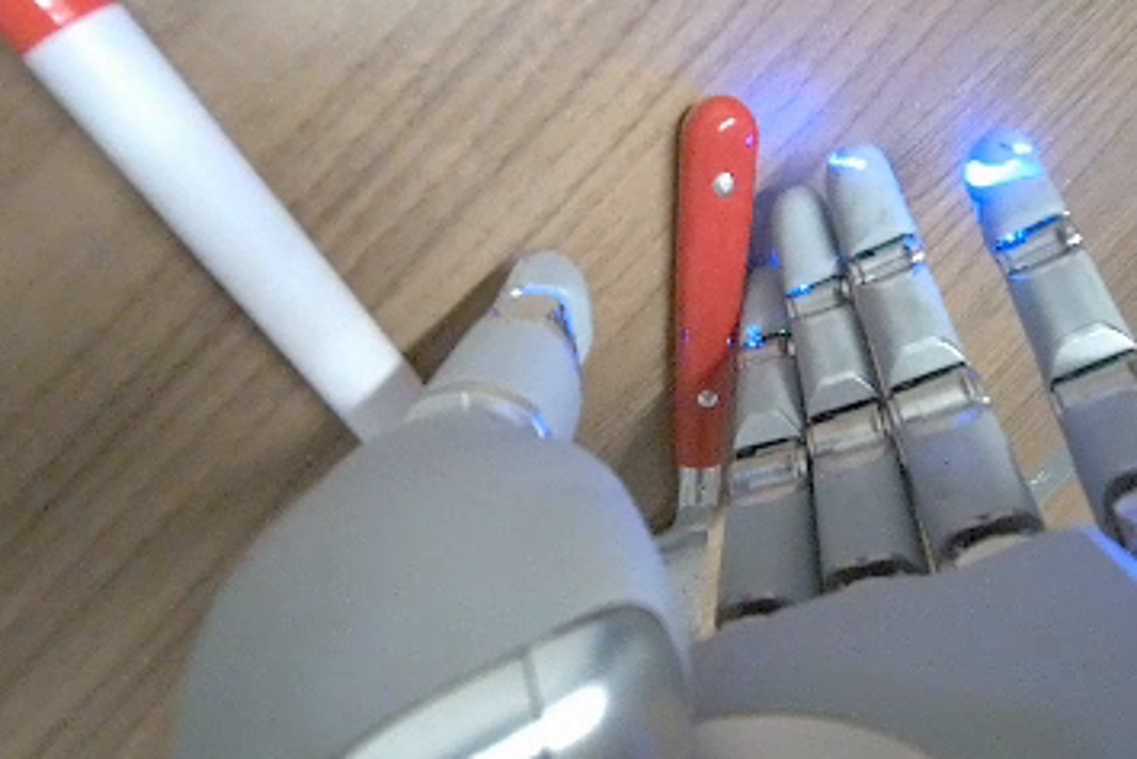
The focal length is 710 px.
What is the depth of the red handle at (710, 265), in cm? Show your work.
Real size ≈ 8.2 cm
Opposite edges: (698, 467), (721, 96)
Size in the image = √((721 − 698)² + (467 − 96)²) = 372 px
Depth = focal length × real size / size in the image = 710 × 8.2 / 372 = 15.7 cm
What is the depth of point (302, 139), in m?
0.129
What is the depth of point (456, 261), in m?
0.148
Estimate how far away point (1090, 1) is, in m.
0.188
